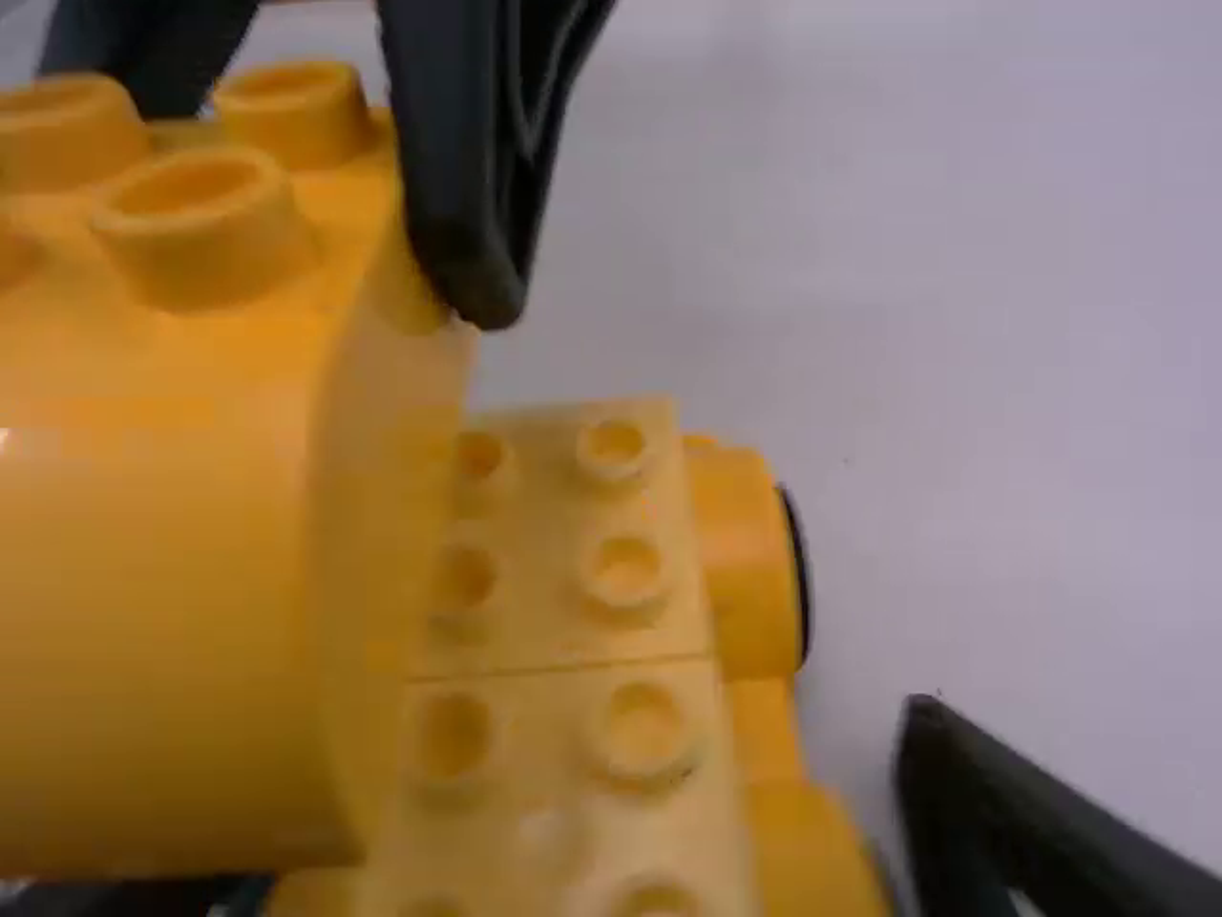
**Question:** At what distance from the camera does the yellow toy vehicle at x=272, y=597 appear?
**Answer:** 34mm.

